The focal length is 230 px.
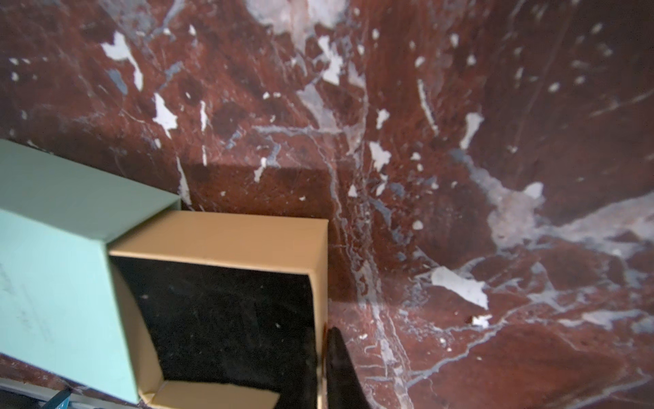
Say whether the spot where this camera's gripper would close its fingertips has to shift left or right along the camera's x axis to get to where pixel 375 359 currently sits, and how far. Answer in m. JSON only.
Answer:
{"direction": "right", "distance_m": 0.029}

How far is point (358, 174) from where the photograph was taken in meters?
0.084

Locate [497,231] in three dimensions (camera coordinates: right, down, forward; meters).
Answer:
(0.064, 0.009, 0.083)

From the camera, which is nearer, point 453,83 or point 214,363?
point 453,83

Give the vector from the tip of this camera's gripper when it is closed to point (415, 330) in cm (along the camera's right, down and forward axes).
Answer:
(4.4, 0.4, 1.3)

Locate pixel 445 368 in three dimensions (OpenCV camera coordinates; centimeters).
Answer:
(6.2, 7.5, 11.4)

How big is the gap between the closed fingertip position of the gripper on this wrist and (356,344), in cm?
3.4

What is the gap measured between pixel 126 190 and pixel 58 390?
0.883 feet

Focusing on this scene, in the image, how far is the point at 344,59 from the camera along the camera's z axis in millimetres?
71

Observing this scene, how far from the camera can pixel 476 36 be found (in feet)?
0.206

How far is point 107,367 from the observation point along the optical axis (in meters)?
0.101

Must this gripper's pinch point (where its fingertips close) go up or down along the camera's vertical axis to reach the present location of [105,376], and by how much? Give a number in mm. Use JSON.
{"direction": "down", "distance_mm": 21}

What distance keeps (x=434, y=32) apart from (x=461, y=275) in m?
0.080

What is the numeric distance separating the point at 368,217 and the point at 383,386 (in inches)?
3.89

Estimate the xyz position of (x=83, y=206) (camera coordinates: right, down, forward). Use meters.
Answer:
(-0.087, 0.000, 0.085)

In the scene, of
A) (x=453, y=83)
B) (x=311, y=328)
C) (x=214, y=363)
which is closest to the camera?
(x=453, y=83)

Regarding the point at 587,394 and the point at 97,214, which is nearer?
the point at 97,214

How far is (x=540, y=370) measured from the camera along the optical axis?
4.08 inches

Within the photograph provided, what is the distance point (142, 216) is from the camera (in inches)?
3.44

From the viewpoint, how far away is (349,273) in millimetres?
102

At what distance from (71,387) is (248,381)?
228 millimetres

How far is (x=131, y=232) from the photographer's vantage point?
0.086 m

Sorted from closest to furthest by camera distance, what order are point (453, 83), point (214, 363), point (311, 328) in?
point (453, 83) → point (311, 328) → point (214, 363)

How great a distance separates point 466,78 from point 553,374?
12.8 centimetres

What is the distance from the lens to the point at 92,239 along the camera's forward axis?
0.244ft

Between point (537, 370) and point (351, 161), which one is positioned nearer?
point (351, 161)

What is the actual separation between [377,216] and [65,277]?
0.380 feet
